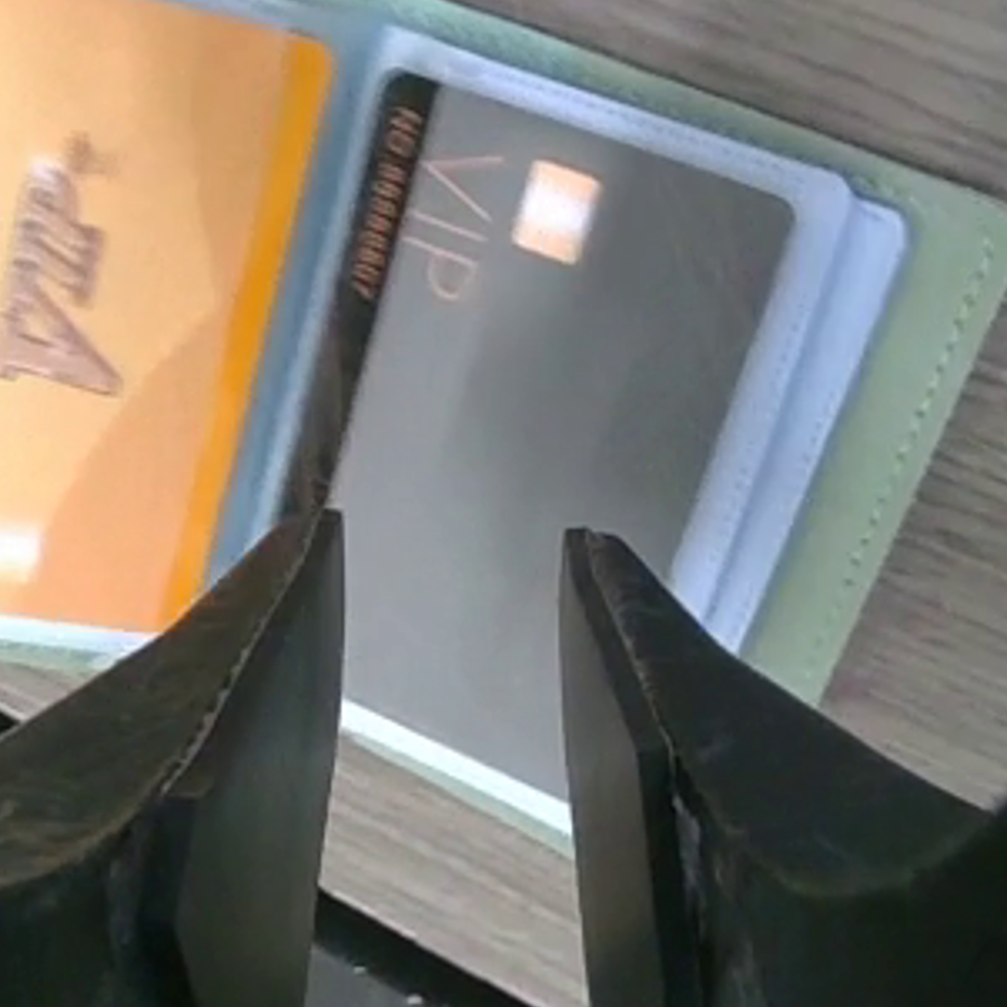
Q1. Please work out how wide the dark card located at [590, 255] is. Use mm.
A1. About 46 mm.

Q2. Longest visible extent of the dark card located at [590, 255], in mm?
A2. Probably 84 mm.

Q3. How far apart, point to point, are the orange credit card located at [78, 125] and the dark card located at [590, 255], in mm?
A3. They're about 64 mm apart.

